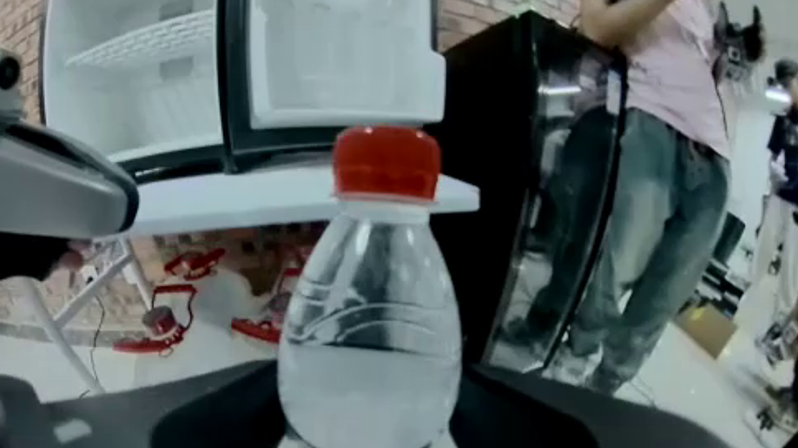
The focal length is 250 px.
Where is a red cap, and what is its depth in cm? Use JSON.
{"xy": [375, 159], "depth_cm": 6.3}
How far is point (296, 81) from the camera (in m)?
0.307
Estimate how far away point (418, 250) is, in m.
0.064
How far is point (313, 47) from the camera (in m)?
0.301
